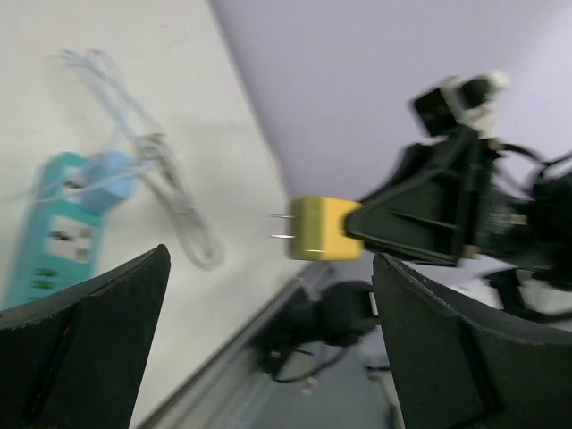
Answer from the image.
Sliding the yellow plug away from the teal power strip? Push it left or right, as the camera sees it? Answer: right
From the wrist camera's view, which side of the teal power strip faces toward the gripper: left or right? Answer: right
